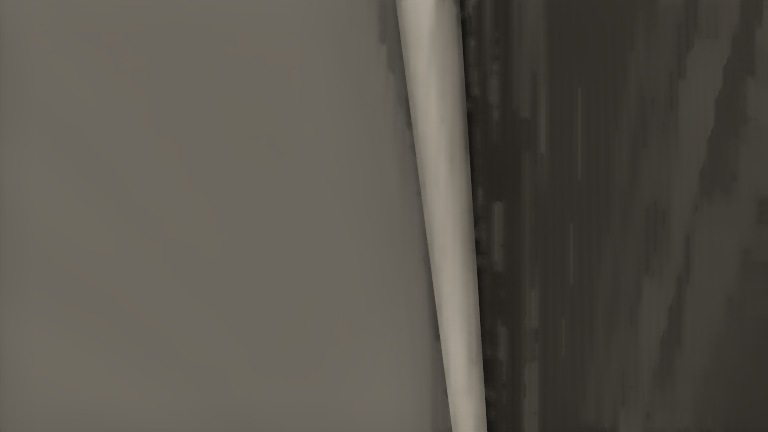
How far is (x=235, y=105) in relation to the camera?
55 millimetres

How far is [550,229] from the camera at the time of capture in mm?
161

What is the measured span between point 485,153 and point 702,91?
293mm

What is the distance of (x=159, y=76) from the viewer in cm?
4.0

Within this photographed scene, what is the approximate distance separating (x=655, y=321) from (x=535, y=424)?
0.740 ft

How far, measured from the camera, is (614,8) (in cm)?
8.8

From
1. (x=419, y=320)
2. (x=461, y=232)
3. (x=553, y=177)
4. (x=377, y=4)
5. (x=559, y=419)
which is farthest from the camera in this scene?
(x=461, y=232)

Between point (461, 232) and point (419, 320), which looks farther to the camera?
point (461, 232)

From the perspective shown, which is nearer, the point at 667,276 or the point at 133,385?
the point at 133,385

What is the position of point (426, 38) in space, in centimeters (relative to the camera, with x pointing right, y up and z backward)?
(7.2, 29.9, -45.6)

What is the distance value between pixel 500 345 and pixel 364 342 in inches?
13.73

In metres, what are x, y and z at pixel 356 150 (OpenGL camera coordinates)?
(-0.014, 0.033, -0.135)

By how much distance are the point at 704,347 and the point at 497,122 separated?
23.4 cm

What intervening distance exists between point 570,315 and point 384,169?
145mm

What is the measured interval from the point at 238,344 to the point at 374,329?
0.09 meters

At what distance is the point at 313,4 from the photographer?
0.10 m

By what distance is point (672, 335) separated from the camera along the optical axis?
79mm

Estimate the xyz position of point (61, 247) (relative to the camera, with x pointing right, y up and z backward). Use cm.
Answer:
(-3.3, -0.3, -2.8)

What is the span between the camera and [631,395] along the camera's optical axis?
101mm

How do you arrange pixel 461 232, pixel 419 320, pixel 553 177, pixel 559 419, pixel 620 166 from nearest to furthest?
pixel 620 166
pixel 553 177
pixel 559 419
pixel 419 320
pixel 461 232

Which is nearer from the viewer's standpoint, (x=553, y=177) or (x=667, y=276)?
(x=667, y=276)

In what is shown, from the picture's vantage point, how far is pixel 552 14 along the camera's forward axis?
0.427 ft

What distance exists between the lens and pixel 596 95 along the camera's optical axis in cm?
10.3
